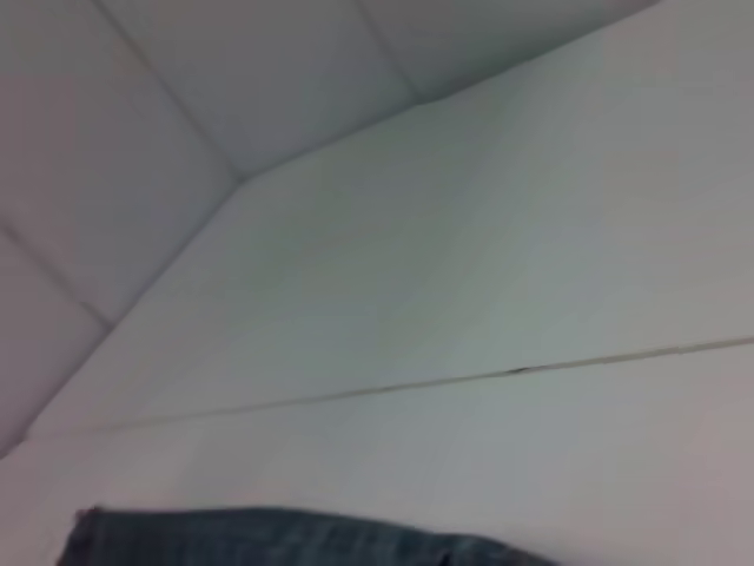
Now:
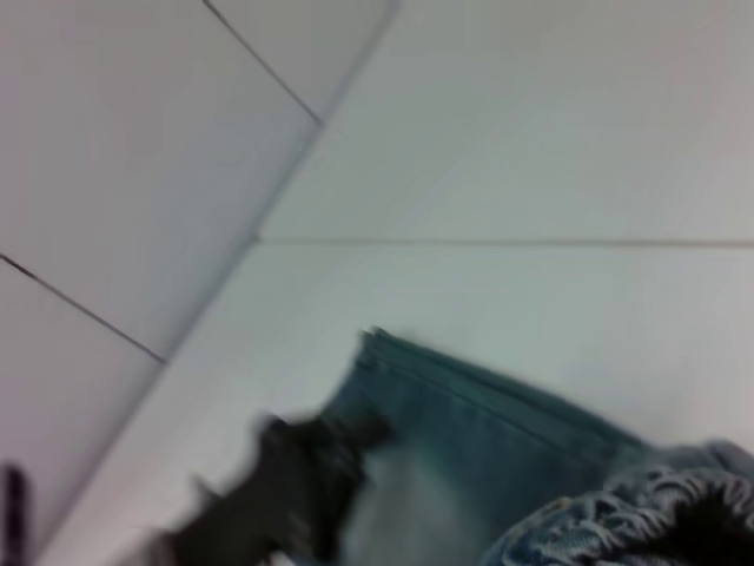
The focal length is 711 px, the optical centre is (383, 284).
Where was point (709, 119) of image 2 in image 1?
[418, 291]
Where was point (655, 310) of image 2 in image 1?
[362, 448]
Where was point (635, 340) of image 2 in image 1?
[343, 477]
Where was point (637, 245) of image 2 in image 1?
[355, 396]
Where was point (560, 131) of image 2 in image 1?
[308, 311]
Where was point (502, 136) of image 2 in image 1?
[261, 320]
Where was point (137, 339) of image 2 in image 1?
out of view
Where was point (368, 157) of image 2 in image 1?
[142, 350]
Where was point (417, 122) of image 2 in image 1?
[193, 316]
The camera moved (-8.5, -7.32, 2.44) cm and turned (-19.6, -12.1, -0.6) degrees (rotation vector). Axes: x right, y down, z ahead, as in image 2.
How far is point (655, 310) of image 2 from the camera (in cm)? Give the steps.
In image 1: (362, 448)
Lens distortion: small
Without the rotation = (362, 448) rotated by (19.6, 12.1, 0.6) degrees = (514, 202)
Disparity in x = 514 - 655 = -141 px
Pixels from centre = 514 - 383 = 131 px
Depth = (focal length * move right - pixels from centre * move ahead) / disparity = (711 * (-8.5) - 131 * 2.44) / (-141) = (-6043.5 - 319.64) / (-141) = -6363.14 / (-141) = 45.1 cm
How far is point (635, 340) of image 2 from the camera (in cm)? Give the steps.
In image 1: (343, 477)
Lens distortion: small
Without the rotation = (343, 477) rotated by (19.6, 12.1, 0.6) degrees = (494, 229)
Disparity in x = 494 - 635 = -141 px
Pixels from centre = 494 - 383 = 111 px
Depth = (focal length * move right - pixels from centre * move ahead) / disparity = (711 * (-8.5) - 111 * 2.44) / (-141) = (-6043.5 - 270.84) / (-141) = -6314.34 / (-141) = 44.8 cm
